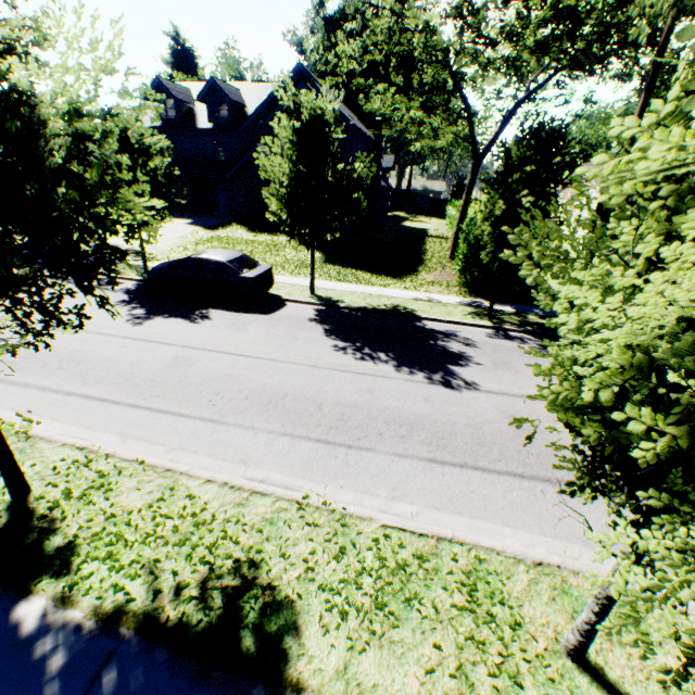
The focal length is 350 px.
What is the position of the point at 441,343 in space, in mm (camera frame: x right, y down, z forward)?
(2910, -118, 10766)

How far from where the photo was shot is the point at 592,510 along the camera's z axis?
526cm

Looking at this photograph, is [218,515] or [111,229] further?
[218,515]

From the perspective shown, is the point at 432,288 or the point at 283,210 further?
the point at 432,288

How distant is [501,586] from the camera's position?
13.4 feet

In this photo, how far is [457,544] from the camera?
14.8 ft

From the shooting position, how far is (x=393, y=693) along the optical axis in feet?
10.4

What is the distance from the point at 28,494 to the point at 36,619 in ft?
6.41

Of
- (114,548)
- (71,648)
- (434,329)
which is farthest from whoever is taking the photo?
(434,329)

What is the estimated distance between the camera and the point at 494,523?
4988 mm

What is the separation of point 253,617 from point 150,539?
1.70 m

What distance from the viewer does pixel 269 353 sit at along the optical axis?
31.0 feet

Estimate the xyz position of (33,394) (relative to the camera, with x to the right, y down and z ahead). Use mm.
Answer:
(-6460, 971, 7141)

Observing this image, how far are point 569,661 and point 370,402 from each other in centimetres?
487

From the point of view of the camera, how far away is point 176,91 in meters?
29.6

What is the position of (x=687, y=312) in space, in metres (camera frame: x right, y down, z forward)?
(1.43, -0.15, 1.46)

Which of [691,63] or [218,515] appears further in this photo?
[218,515]

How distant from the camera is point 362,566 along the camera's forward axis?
416 centimetres

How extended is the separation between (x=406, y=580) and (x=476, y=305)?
12.1 meters

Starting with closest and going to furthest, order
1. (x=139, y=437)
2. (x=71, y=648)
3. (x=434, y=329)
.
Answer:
(x=71, y=648) < (x=139, y=437) < (x=434, y=329)

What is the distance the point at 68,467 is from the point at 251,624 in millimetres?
3786

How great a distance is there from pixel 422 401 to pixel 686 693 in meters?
5.16

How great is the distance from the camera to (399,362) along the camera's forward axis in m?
9.43
